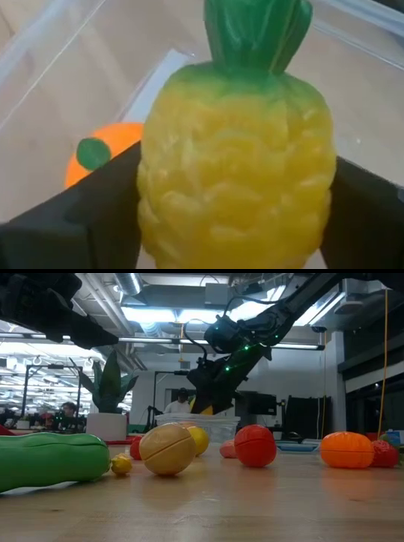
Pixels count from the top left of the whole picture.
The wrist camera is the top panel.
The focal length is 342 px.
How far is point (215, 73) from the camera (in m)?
0.079
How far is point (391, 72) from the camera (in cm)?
19.5
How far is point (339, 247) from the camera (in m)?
0.081
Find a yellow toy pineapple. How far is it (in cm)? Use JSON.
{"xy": [236, 183], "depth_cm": 6.9}
